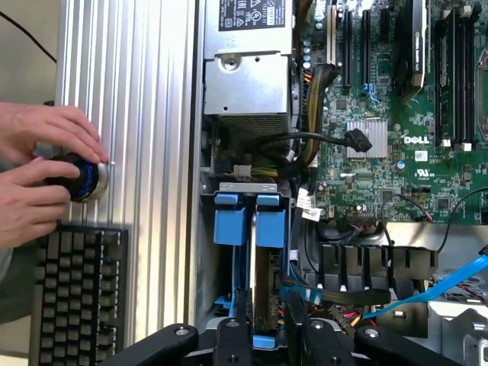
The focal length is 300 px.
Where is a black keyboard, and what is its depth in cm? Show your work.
Position in the image: (77, 325)
Edges: (34, 295), (124, 299)
Span in the image = sqrt((124 - 34)**2 + (299 - 295)**2) = 90 px
Physical span ~ 12.2 cm
Depth = focal length * physical span / span in the image = 300 * 12.2 / 90 = 40.7 cm
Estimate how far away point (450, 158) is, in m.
0.332
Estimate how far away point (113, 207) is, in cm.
42.3
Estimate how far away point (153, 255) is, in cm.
40.9
